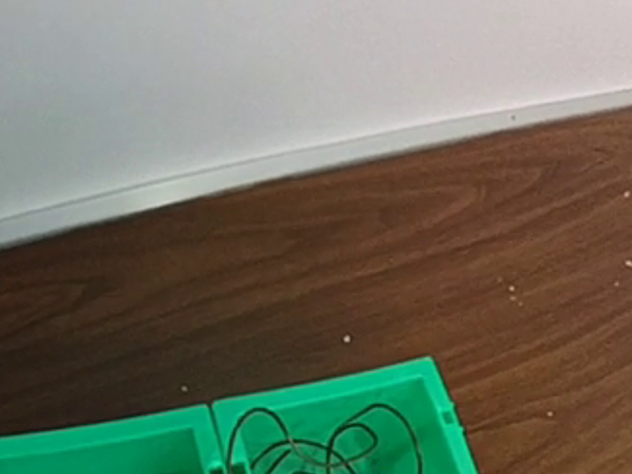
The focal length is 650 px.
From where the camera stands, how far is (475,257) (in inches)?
19.41

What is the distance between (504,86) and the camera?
1.962 ft

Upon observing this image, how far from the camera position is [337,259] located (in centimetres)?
46.1

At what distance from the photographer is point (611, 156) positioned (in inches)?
24.20

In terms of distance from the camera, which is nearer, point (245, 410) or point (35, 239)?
point (245, 410)

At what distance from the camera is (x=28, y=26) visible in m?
0.322

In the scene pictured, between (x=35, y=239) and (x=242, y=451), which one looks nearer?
(x=242, y=451)

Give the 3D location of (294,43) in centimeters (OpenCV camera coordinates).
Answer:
(-1.3, -13.1, 43.1)

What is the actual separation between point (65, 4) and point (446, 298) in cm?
31.9

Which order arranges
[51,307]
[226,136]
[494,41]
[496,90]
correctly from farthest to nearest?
[496,90]
[494,41]
[226,136]
[51,307]

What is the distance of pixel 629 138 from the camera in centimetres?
64.2

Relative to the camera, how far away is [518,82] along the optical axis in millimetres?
599

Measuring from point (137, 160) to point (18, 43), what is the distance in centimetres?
14.2

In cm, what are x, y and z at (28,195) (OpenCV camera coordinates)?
(-20.0, -3.0, 42.6)

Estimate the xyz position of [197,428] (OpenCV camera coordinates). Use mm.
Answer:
(-53, 88, 287)

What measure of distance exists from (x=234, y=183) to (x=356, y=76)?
125mm

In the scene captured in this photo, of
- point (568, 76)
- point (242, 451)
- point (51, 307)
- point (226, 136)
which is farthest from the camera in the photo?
point (568, 76)

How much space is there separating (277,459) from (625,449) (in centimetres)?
26.4

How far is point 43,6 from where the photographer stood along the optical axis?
31.7 cm

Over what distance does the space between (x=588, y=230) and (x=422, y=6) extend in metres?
0.242

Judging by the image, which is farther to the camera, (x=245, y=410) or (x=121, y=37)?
(x=121, y=37)

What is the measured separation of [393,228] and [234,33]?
18.6cm

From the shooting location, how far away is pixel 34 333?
1.230 ft
